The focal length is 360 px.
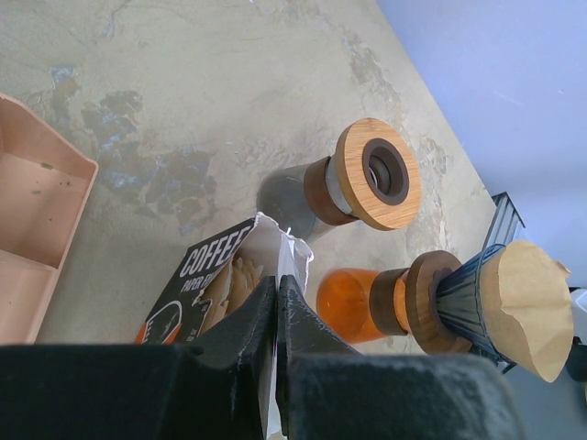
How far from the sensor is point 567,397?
2.470ft

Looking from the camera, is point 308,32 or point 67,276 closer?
point 67,276

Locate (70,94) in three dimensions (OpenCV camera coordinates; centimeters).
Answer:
(-19.6, -11.0, 30.3)

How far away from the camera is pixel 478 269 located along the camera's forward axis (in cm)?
27.0

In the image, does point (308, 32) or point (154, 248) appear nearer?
point (154, 248)

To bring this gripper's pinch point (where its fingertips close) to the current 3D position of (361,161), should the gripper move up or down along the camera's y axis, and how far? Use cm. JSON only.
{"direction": "up", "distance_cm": 7.5}

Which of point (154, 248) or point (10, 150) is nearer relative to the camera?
point (10, 150)

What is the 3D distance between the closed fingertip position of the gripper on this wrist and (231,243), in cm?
10.4

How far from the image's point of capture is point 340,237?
0.461 meters

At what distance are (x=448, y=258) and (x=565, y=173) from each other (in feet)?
1.763

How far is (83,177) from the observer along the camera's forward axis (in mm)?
287

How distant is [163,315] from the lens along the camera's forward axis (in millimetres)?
273

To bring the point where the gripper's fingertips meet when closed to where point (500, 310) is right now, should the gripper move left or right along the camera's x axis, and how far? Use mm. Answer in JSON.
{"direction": "right", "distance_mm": 146}

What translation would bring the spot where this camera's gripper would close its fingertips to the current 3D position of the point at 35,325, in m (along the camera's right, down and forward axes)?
(-0.159, 0.041, 0.076)

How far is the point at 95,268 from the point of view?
0.288 m

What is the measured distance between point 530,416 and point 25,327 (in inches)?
30.99

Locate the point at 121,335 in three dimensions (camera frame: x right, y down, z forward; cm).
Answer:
(-14.4, 9.1, 28.9)

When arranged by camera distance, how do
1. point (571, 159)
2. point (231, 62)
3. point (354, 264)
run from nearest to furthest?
point (231, 62) < point (354, 264) < point (571, 159)

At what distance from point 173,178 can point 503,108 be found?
0.639 m

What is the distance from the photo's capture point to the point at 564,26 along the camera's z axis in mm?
560

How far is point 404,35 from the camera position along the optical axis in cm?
68.4

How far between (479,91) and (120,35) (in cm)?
62.6

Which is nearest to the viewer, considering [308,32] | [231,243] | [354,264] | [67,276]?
[231,243]

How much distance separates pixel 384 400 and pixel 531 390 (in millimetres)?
827

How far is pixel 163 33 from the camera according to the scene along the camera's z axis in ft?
1.210

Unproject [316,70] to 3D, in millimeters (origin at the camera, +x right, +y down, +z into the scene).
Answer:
(26, -216, 502)

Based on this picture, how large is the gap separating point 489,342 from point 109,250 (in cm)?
30.7
